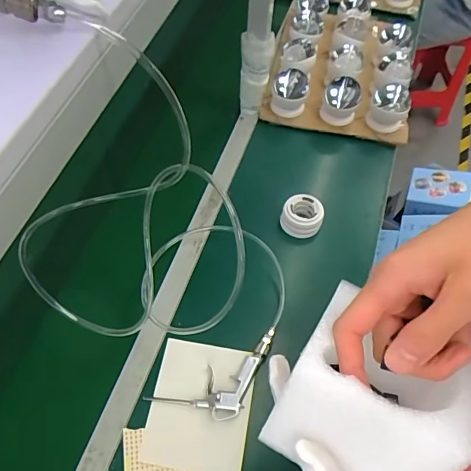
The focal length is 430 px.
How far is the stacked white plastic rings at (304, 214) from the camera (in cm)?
80.5
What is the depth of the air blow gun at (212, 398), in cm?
64.9
